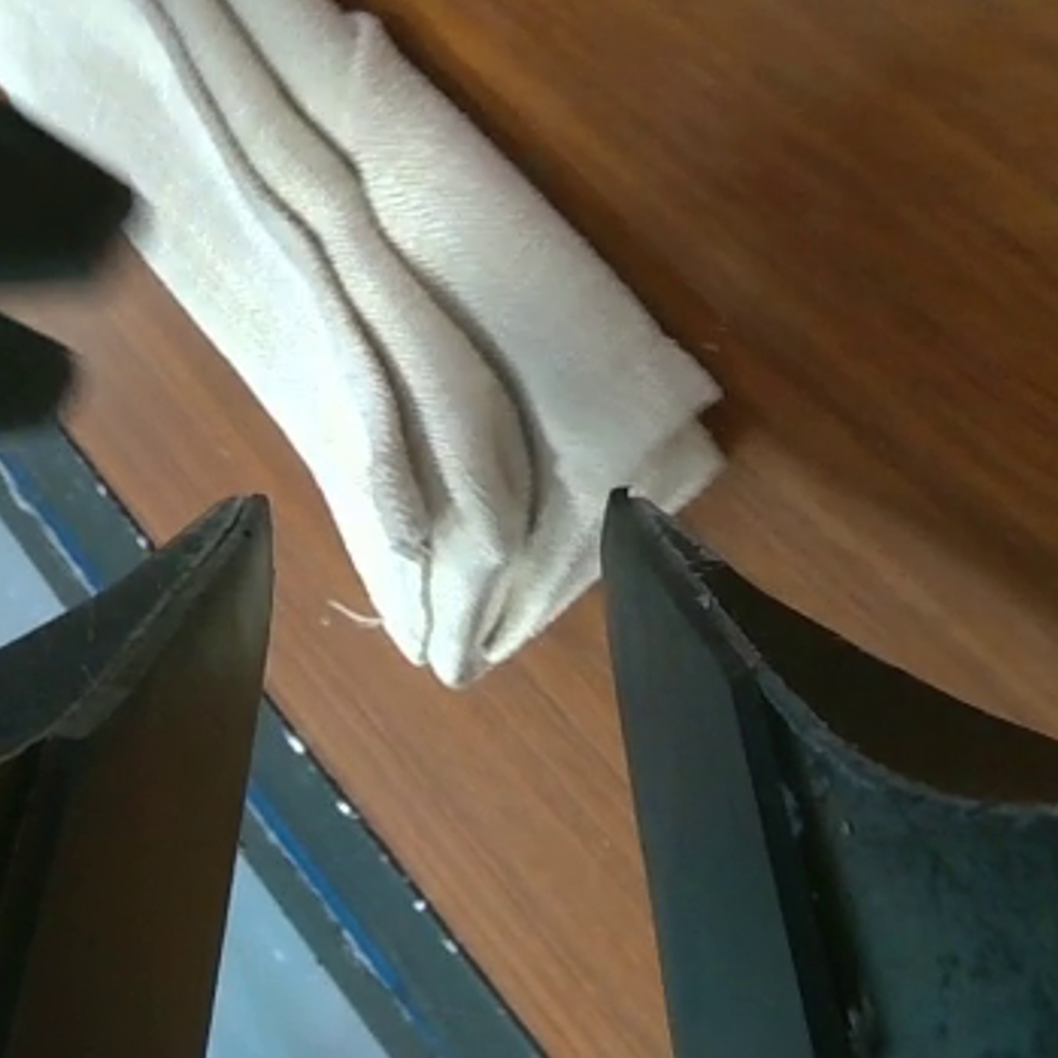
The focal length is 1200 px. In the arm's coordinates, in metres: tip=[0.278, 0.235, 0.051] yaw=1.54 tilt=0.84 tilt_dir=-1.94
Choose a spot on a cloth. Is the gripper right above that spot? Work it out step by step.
Cloth: pixel (465, 377)
Where the gripper would land: (572, 427)
Gap right in the image ≈ -0.014 m
Gap up in the image ≈ 0.004 m
Image right, in the arm's axes = (cos(yaw), sin(yaw)) = (cos(1.54), sin(1.54)) = (0.031, 1.000)
Image up, in the arm's axes = (-sin(yaw), cos(yaw)) = (-1.000, 0.031)
Move = gap right × image right + gap up × image up = -0.014 × (0.031, 1.000) + 0.004 × (-1.000, 0.031) = (-0.004, -0.014) m
New position = tip + move = (0.278, 0.235) + (-0.004, -0.014) = (0.274, 0.221) m
Length of the move = √((-0.004)² + (-0.014)²) = 0.015 m
Lined up (within 0.02 m)? 0.015 < 0.02, so yes
